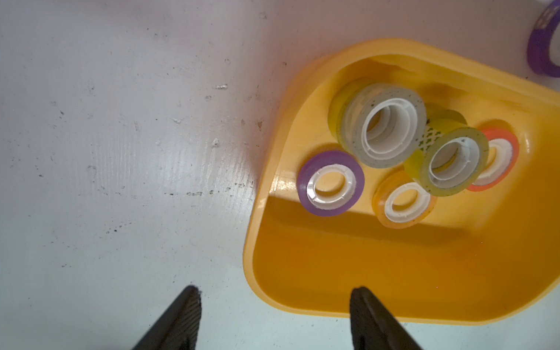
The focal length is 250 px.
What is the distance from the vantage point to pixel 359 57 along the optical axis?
10.0 cm

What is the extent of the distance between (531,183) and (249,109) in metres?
0.244

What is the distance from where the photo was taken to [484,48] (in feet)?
0.566

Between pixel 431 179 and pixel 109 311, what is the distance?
305mm

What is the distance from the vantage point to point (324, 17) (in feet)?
0.490

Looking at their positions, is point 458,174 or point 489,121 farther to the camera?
point 489,121

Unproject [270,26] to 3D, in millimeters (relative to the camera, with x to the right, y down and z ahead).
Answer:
(-6, -85, 147)

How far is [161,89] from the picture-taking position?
155 millimetres

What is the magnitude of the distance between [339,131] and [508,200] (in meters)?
0.187

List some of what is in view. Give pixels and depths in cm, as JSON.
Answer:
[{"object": "storage box", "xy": [379, 268], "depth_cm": 22.4}]

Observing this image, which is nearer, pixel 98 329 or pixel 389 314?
pixel 389 314

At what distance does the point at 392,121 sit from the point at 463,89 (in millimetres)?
57

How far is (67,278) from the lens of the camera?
0.216 m

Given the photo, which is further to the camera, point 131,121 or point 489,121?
point 489,121

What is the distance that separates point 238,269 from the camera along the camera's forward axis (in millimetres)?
241

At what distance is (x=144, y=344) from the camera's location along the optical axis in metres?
0.068

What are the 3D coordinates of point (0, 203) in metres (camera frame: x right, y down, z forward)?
(-0.204, 0.019, 0.175)

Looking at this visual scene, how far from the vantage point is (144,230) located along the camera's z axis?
0.204 m
